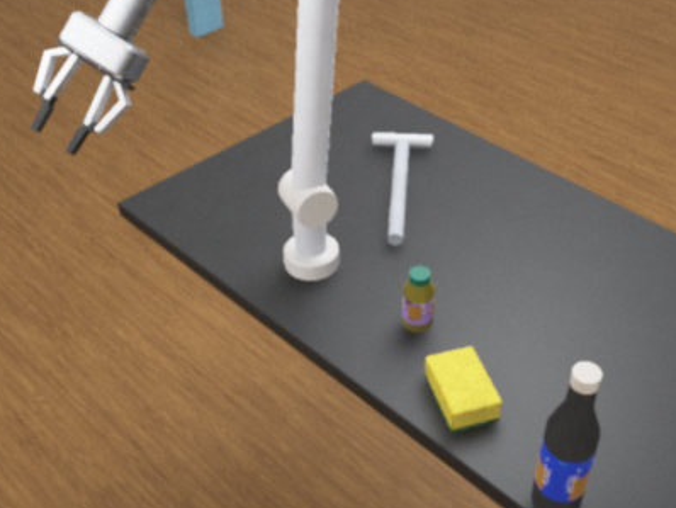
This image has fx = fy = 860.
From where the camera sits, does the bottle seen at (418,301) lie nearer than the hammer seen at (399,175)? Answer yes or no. Yes
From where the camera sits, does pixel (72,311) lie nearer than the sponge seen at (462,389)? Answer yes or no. No
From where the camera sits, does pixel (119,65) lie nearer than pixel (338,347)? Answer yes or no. Yes
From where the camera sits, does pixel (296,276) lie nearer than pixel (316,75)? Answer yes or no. No
